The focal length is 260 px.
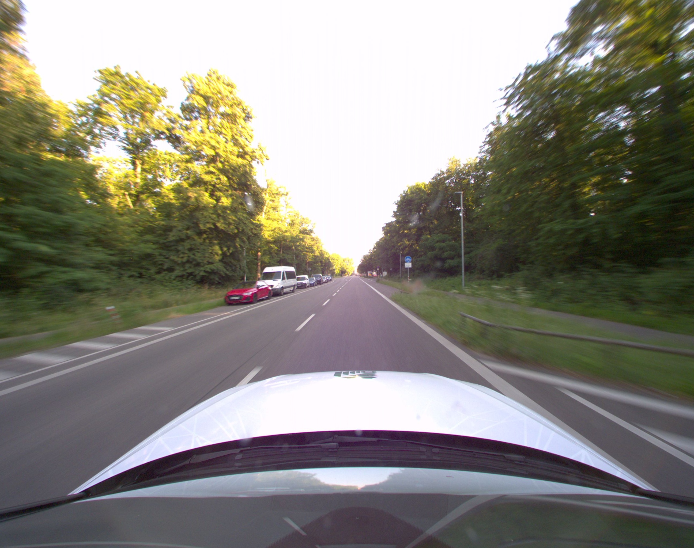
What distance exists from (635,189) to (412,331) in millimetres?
14581

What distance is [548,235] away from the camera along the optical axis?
1421 cm

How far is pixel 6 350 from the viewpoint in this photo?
661 cm

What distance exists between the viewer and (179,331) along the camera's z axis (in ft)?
24.9

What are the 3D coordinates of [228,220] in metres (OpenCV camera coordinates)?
(-10.31, -4.24, 21.65)

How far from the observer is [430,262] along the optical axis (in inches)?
1345

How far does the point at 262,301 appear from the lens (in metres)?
16.1

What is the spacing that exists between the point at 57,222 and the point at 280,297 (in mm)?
11434

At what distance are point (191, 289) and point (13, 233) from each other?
9.53 m

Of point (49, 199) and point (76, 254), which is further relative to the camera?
point (76, 254)

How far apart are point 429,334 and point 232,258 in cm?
2274

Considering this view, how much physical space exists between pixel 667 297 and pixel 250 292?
17.9 meters

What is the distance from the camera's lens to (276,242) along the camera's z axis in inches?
1854

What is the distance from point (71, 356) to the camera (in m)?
5.64

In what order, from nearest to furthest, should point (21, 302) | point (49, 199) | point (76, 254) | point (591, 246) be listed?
point (21, 302) → point (49, 199) → point (76, 254) → point (591, 246)

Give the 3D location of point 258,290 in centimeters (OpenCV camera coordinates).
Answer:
(-603, 114, 1673)

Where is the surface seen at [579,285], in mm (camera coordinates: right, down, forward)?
(10238, 568, 11676)

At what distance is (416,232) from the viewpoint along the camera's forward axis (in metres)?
38.2

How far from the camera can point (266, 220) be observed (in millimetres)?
36919

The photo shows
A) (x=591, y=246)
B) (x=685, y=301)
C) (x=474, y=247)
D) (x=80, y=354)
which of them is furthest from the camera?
(x=474, y=247)

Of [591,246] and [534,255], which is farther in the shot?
[534,255]

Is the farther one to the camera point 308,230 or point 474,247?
point 308,230

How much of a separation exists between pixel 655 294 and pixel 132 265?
96.9 feet
